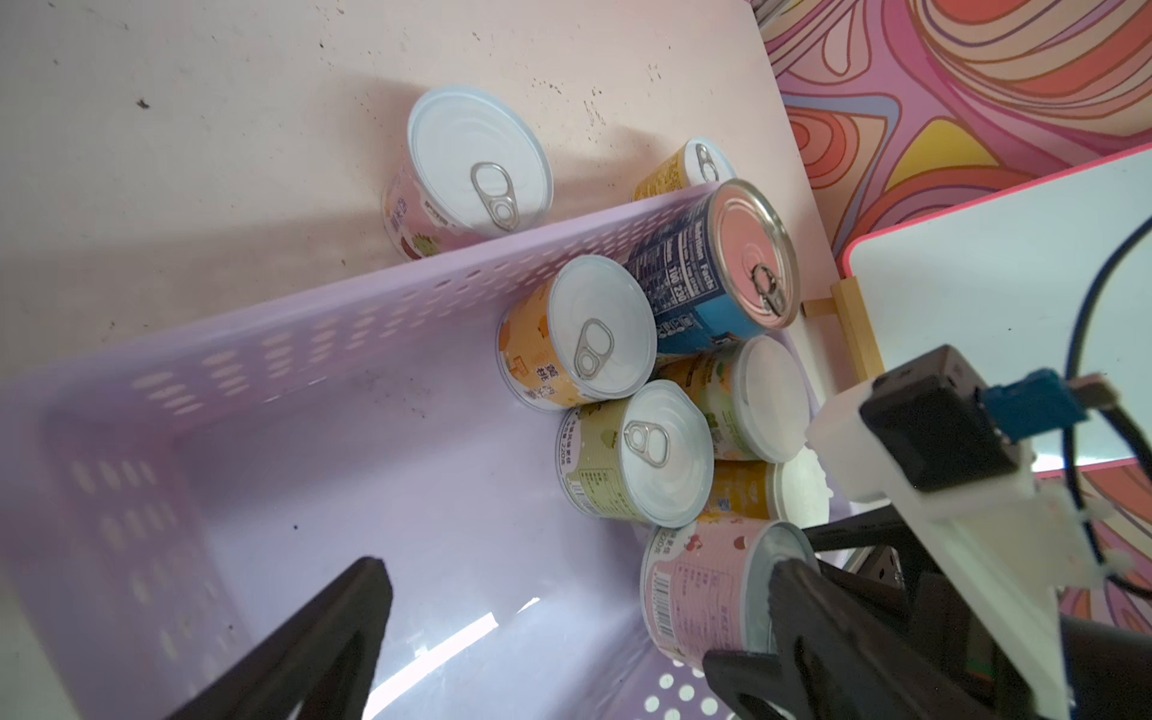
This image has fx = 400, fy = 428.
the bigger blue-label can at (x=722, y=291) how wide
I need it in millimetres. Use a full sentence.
In reality, the bigger blue-label can at (x=722, y=291) is 98 millimetres wide.
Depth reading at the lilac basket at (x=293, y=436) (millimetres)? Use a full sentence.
The lilac basket at (x=293, y=436) appears at a camera distance of 178 millimetres.
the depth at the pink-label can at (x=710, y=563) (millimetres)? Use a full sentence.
The pink-label can at (x=710, y=563) lies at roughly 201 millimetres from the camera.
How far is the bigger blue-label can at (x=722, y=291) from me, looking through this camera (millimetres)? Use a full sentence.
The bigger blue-label can at (x=722, y=291) appears at a camera distance of 208 millimetres.
